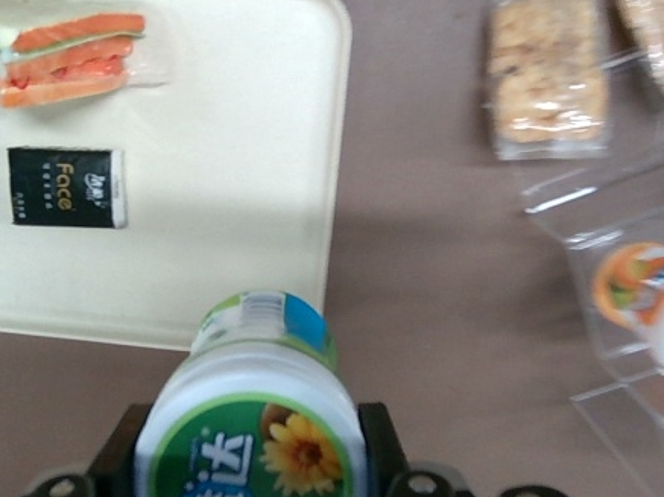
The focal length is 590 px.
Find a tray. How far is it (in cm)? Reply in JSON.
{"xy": [228, 148], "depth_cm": 41.5}
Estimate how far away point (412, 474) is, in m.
0.107
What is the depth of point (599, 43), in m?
0.365
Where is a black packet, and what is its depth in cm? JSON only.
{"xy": [64, 186], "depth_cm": 39.5}
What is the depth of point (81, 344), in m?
0.453
